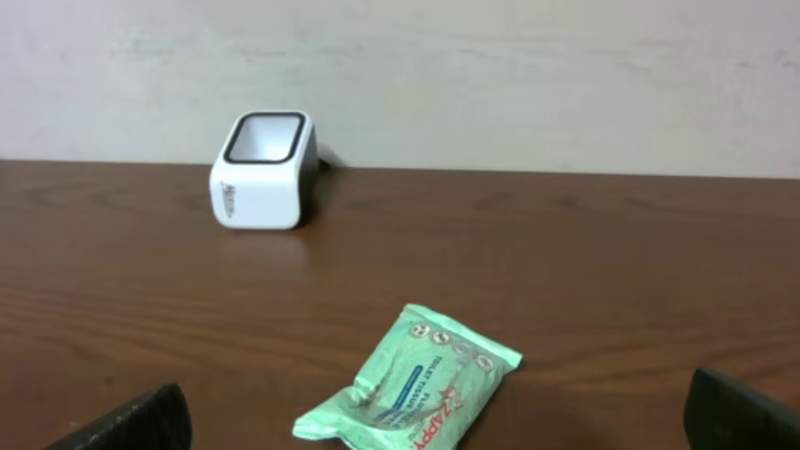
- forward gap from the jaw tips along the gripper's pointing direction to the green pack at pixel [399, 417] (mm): 124
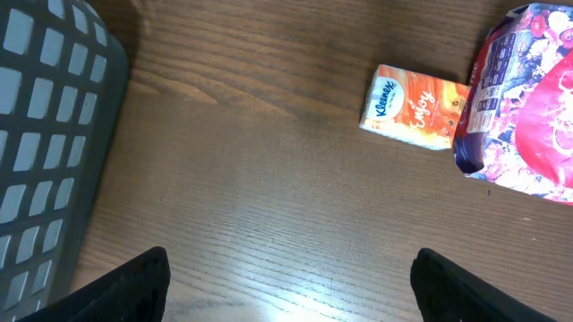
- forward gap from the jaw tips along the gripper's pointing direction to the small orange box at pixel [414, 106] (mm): 155
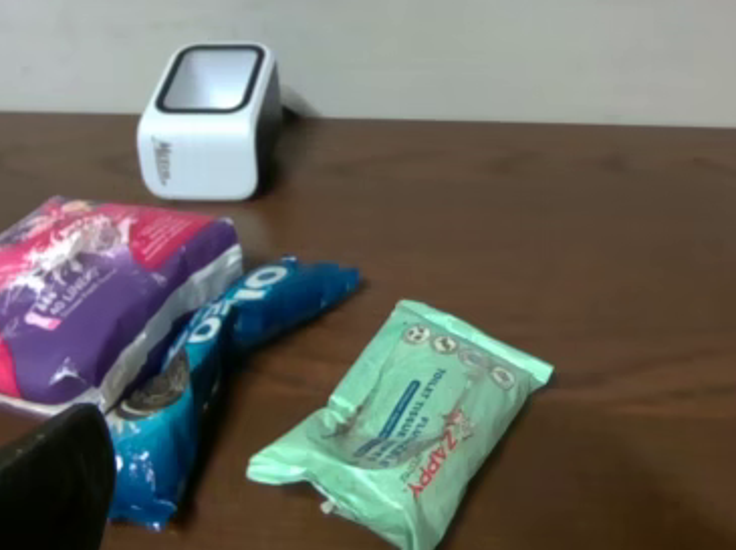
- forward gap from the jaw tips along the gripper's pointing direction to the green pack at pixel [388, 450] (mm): 124
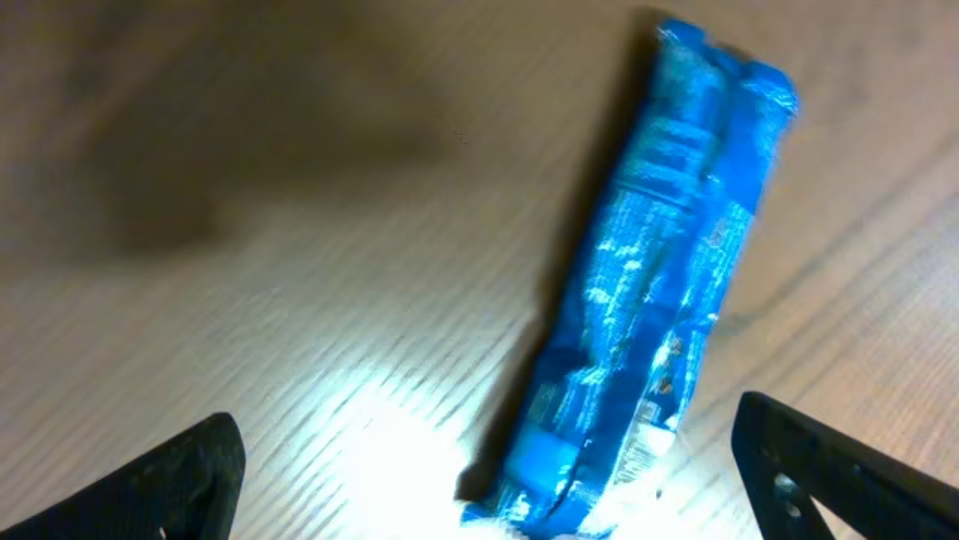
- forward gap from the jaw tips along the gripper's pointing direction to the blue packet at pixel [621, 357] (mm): 66
